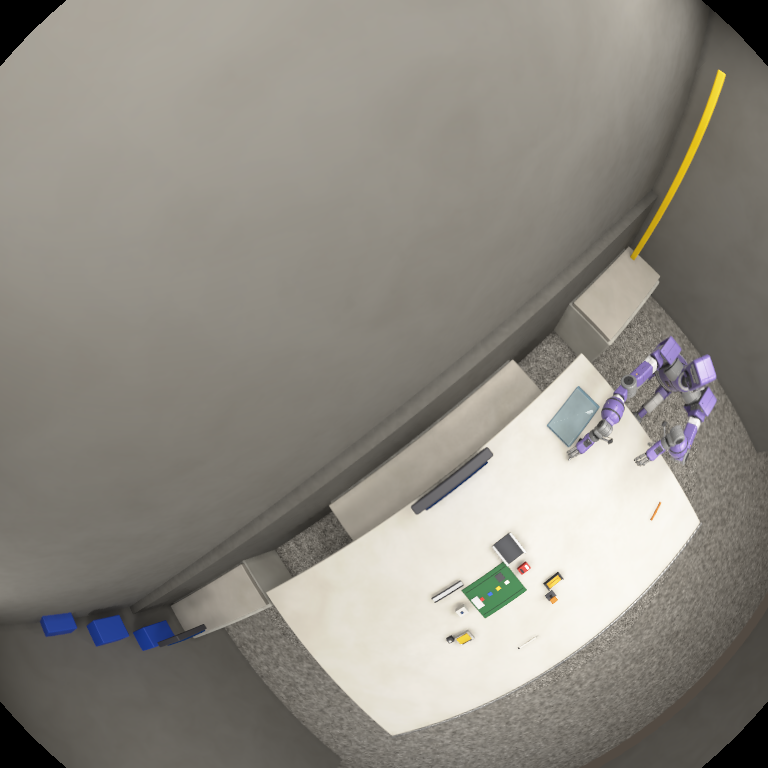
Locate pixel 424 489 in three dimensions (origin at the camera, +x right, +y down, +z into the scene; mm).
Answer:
(255, 665, 1803)

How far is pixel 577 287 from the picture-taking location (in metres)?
1.682

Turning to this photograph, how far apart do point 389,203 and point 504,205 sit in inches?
15.63

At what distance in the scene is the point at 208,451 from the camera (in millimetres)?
715

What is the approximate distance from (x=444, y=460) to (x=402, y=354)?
1047 millimetres

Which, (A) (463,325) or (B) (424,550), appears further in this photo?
(B) (424,550)

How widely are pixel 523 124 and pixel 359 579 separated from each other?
2.021 meters

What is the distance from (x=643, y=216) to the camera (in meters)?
1.527

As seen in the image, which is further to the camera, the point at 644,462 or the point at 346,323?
the point at 644,462

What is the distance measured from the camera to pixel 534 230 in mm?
868

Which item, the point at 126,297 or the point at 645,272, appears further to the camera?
the point at 645,272

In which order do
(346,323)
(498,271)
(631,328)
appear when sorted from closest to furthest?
(346,323), (498,271), (631,328)

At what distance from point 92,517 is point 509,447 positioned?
5.908 ft

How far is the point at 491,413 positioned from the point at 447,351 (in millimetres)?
766

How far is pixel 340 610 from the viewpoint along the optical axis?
4.655 feet

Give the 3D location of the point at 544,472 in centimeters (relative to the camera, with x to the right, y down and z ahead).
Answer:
(84.9, 46.8, 138.6)

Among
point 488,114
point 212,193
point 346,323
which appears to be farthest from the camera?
point 346,323

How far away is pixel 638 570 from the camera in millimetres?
1049

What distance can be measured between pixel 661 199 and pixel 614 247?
85.8 centimetres

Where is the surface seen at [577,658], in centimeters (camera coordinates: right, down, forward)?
(175.9, 249.5, 148.4)

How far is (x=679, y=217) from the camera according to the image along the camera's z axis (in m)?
1.326

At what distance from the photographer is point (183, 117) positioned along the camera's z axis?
17.8 centimetres

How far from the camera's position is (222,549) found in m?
1.486
